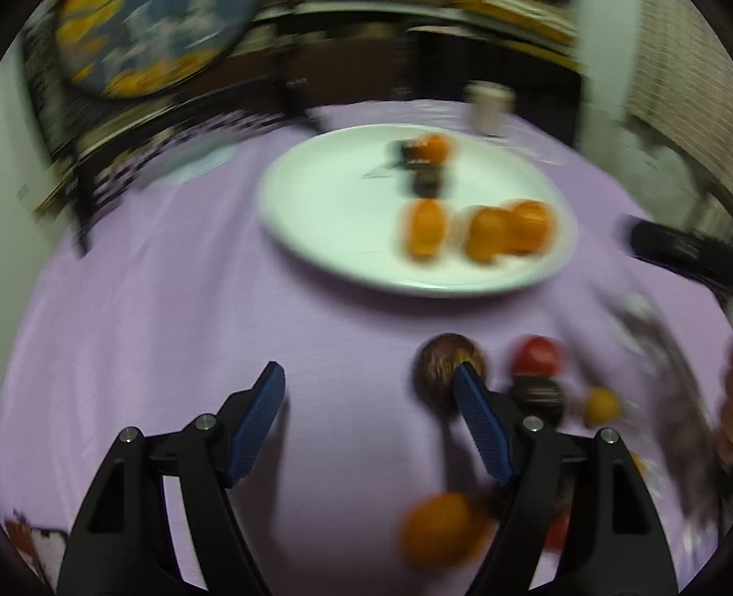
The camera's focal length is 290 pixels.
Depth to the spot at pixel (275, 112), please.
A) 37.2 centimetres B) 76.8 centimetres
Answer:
A
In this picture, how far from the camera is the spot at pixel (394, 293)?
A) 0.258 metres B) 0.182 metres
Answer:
B
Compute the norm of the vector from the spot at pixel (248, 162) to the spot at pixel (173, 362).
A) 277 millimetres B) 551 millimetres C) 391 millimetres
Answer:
A
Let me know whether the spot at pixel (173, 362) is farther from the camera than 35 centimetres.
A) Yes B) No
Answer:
B
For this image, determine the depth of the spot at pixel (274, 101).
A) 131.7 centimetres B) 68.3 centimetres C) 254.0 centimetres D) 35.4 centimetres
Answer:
D
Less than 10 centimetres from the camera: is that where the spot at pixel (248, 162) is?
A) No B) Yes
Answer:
A
